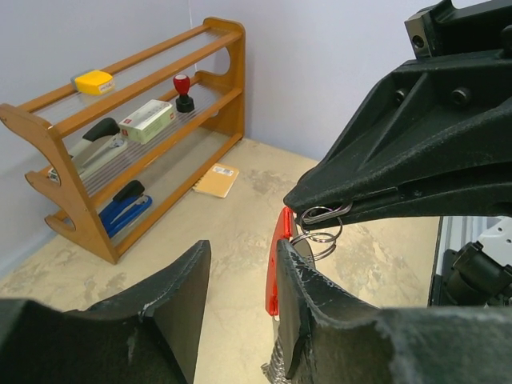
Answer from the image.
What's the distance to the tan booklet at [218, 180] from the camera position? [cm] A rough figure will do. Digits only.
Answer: 76
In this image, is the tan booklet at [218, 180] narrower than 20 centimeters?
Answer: yes
